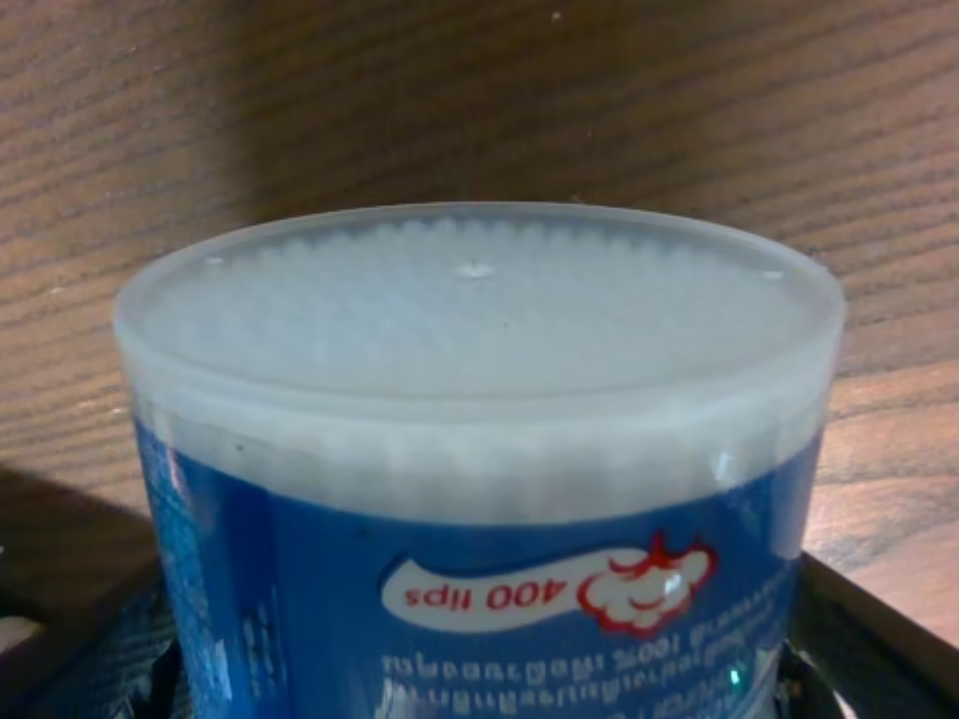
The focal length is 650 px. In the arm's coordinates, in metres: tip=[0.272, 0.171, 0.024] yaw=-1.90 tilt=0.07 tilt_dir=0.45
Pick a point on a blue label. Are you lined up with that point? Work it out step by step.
Blue label: at (358, 616)
Spot straight below the gripper: (475, 463)
Offset right in the picture ≈ -0.007 m
Offset up in the picture ≈ 0.025 m (as if seen from straight overhead; perspective puts the point's pixel below the landing spot)
Picture right, in the arm's axes = (cos(yaw), sin(yaw)) = (cos(-1.90), sin(-1.90)) = (-0.323, -0.946)
Picture up, in the arm's axes = (-sin(yaw), cos(yaw)) = (0.946, -0.323)
Move = offset right * picture right + offset up * picture up = -0.007 * (-0.323, -0.946) + 0.025 * (0.946, -0.323) = (0.026, -0.001) m
Goal = tip + move = (0.272, 0.171) + (0.026, -0.001) = (0.298, 0.170) m
Distance to move = sqrt(0.026^2 + (-0.001)^2) = 0.026 m
Lined up (within 0.02 m)? 0.026 >= 0.02, so no
